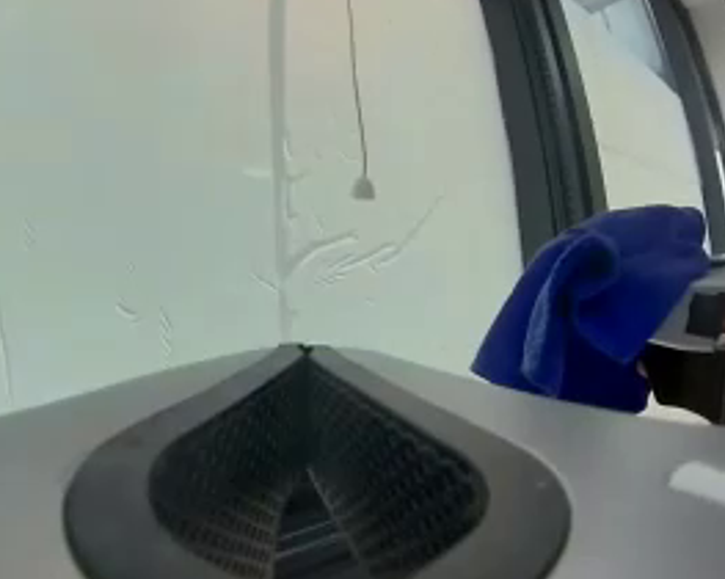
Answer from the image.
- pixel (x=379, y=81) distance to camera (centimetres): 44
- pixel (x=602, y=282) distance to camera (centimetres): 18
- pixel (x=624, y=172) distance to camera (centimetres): 96
